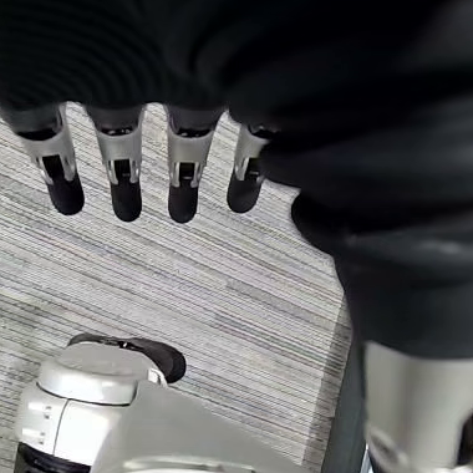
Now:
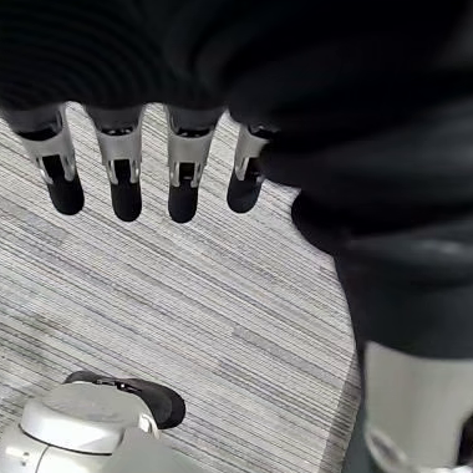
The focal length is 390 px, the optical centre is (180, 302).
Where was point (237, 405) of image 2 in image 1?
[235, 354]
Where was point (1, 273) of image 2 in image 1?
out of view
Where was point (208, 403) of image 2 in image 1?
[207, 355]
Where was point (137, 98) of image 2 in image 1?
on the gripper
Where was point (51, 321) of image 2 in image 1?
[48, 288]
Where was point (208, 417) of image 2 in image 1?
[208, 368]
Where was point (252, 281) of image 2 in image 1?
[241, 234]
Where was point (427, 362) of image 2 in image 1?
on the gripper
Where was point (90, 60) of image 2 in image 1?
on the gripper
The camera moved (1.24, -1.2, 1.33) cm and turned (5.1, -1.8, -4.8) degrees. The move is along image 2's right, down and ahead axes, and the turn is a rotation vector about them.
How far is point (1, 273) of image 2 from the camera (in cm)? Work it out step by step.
Same point in image 1: out of view, so can't triangulate
Estimated depth: about 59.3 cm
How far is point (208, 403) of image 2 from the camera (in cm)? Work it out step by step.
Same point in image 1: (207, 355)
Lens distortion: small
Corrected for the turn = (207, 355) rotated by (-5.1, 1.8, 4.8) degrees = (214, 394)
Shift in y = 394 - 403 = -9 px, too small to triangulate
Estimated depth: about 65.1 cm
